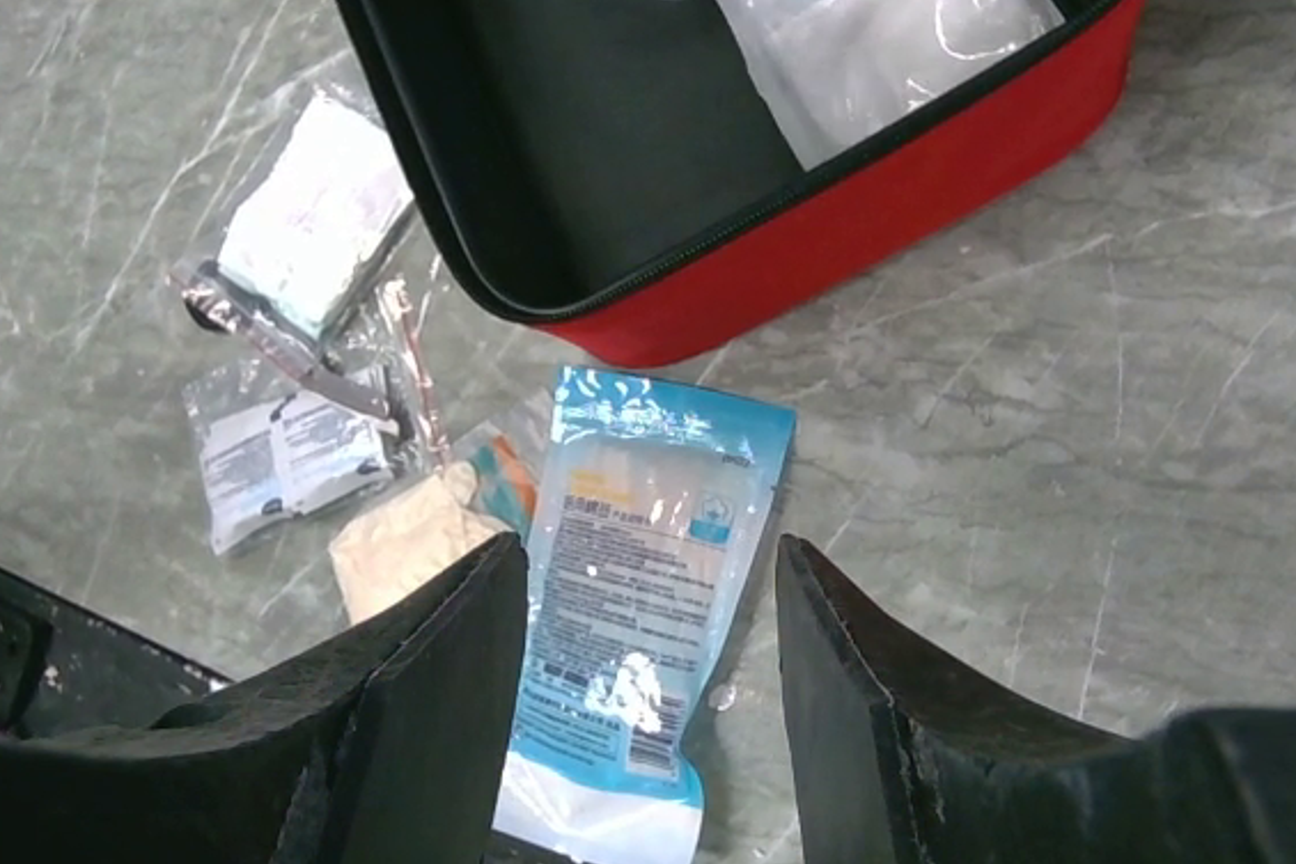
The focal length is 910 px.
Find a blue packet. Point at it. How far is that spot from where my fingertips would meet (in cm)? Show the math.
Where the fingertips would meet: at (648, 554), depth ≈ 14.9 cm
Blue packet: at (659, 480), depth ≈ 33.4 cm
Ahead = object depth - fingertip depth = 33.4 - 14.9 = 18.5 cm
Right of the fingertips ≈ -0.3 cm
Down from the fingertips ≈ -0.4 cm
Total distance = sqrt(ahead^2 + right^2 + down^2) = sqrt(18.5^2 + (-0.3)^2 + (-0.4)^2) = 18.5 cm
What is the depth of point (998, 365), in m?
0.308
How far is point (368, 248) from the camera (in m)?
0.388
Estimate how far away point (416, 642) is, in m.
0.095
